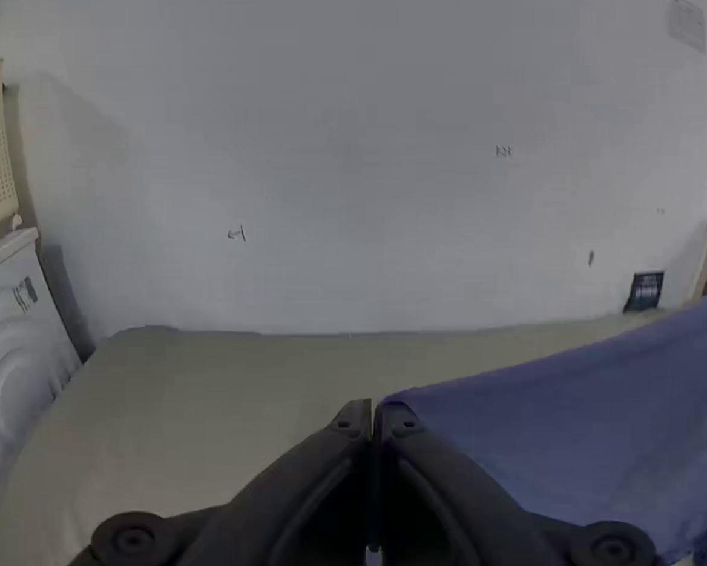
Looking at this photo, what's the depth of the spot at pixel <482, 5>?
Options: 54.8 centimetres | 85.4 centimetres
Answer:
54.8 centimetres
What distance separates the spot at pixel <105, 200> from the camera?
Options: 49.8 centimetres | 112.6 centimetres | 33.1 centimetres | 74.9 centimetres
Answer:
74.9 centimetres
Which one is more distant from the lens: the spot at pixel <235, 334> or the spot at pixel <149, 411>?
Options: the spot at pixel <149, 411> | the spot at pixel <235, 334>
Answer:
the spot at pixel <235, 334>
